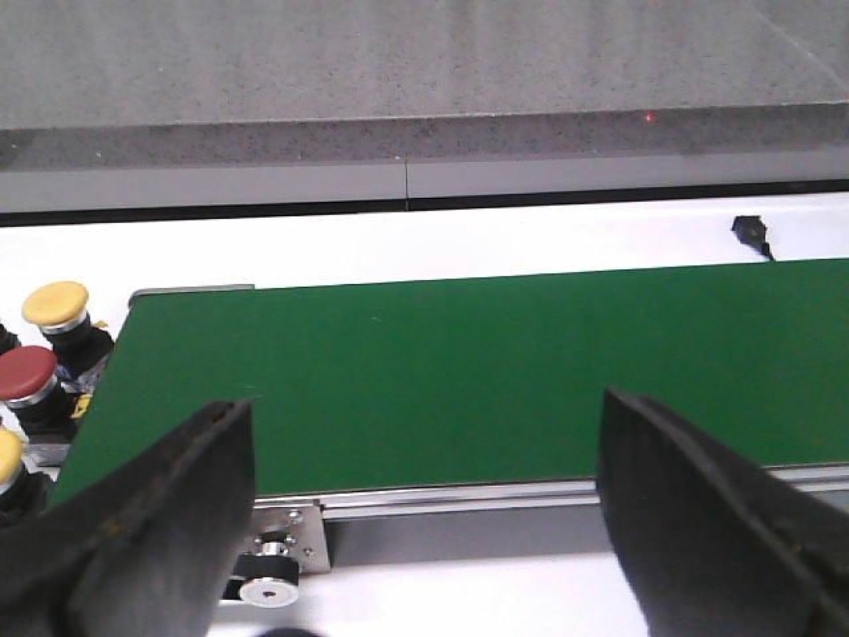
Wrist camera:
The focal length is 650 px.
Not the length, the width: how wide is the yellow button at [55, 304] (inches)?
1.4 inches, roughly.
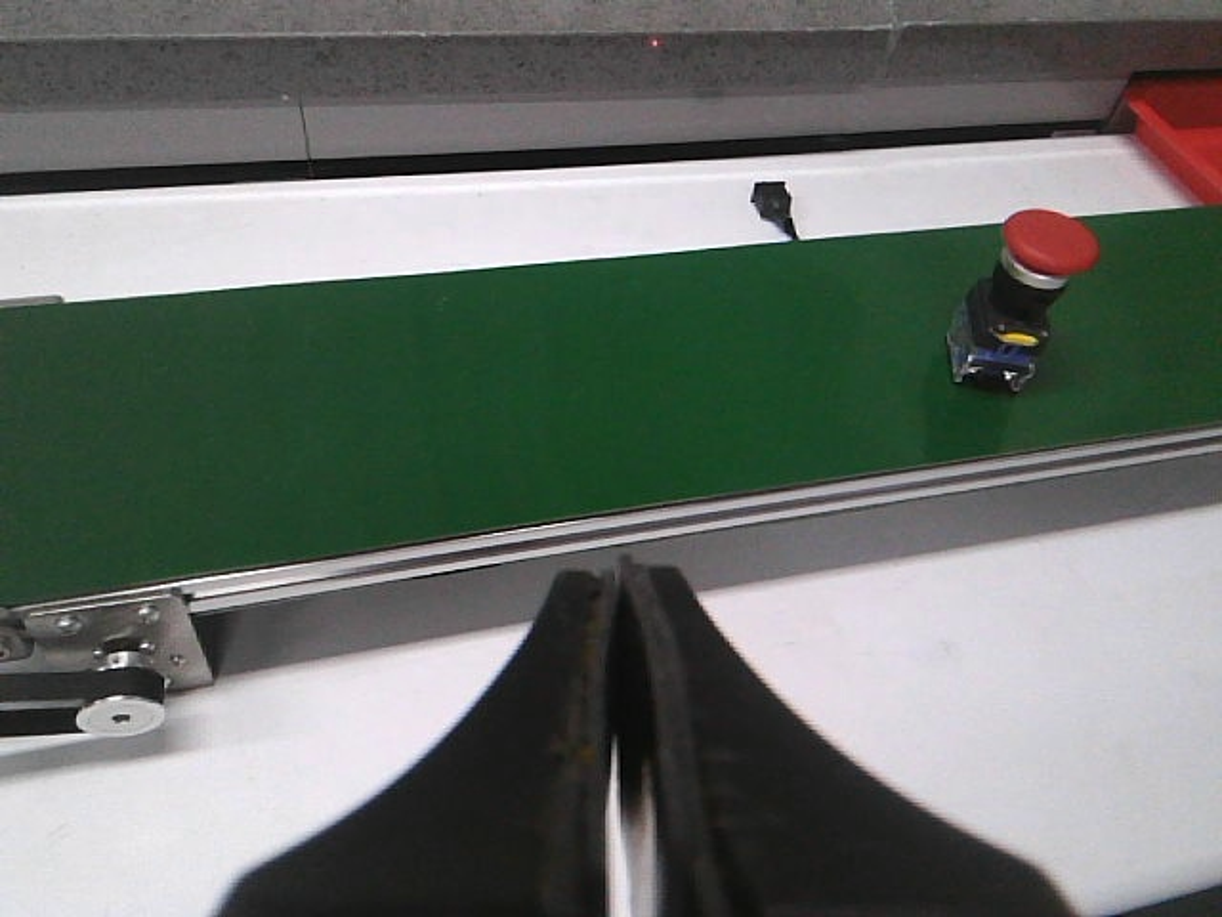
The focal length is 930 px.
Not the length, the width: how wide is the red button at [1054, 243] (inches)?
1.4 inches, roughly.
